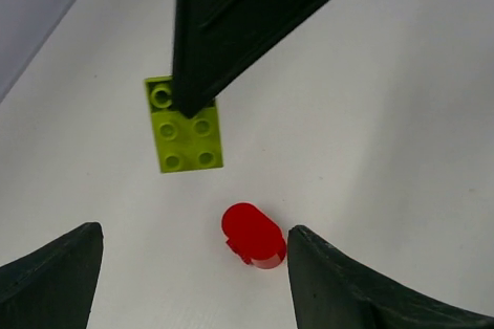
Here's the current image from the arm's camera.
> What's the grasp width for the rounded red lego at <256, 240>? A rough figure will do. Reply in plain English.
The width across the rounded red lego at <256, 240> works out to 4 cm.
> Check the length of the rounded red lego at <256, 240>. A rough figure will do. Reply in plain English.
Physically, the rounded red lego at <256, 240> is about 7 cm in length.
> So which is further, the lime green lego at <188, 144> or the rounded red lego at <256, 240>? Reply in plain English.
When the lime green lego at <188, 144> and the rounded red lego at <256, 240> are compared by camera distance, the farther is the rounded red lego.
> Now find how far the lime green lego at <188, 144> is from the rounded red lego at <256, 240>. A rough figure will do. Reply in plain English.
Measured point to point, the rounded red lego at <256, 240> and the lime green lego at <188, 144> are 19 cm apart.
